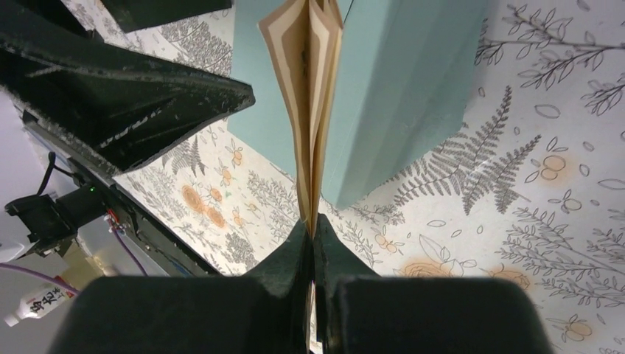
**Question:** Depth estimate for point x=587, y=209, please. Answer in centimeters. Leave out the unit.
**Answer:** 15.6

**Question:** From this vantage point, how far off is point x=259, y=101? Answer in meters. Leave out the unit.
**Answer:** 0.249

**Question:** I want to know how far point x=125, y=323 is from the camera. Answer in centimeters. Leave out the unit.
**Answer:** 3.1

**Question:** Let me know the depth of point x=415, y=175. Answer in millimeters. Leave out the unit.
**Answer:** 202

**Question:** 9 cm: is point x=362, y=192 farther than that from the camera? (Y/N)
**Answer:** Y

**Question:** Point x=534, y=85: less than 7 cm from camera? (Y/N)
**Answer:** N

